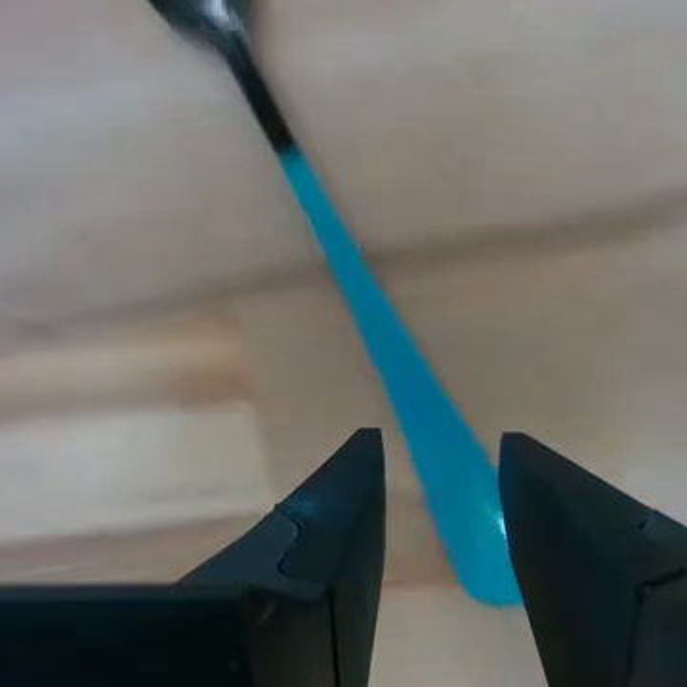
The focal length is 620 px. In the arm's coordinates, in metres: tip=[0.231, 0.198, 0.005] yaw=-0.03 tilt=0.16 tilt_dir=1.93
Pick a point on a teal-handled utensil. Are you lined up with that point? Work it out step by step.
Teal-handled utensil: at (346, 250)
Spot straight below the gripper: (443, 435)
Offset right in the image ≈ -0.018 m
Offset up in the image ≈ 0.035 m
Image right, in the arm's axes = (cos(yaw), sin(yaw)) = (cos(-0.03), sin(-0.03)) = (1.000, -0.030)
Image up, in the arm's axes = (-sin(yaw), cos(yaw)) = (0.030, 1.000)
Move = offset right × image right + offset up × image up = -0.018 × (1.000, -0.030) + 0.035 × (0.030, 1.000) = (-0.017, 0.036) m
Target = tip + move = (0.231, 0.198) + (-0.017, 0.036) = (0.214, 0.234) m
Length of the move = √((-0.017)² + 0.036²) = 0.040 m
Lined up (within 0.02 m)? 0.040 ≥ 0.02, so no
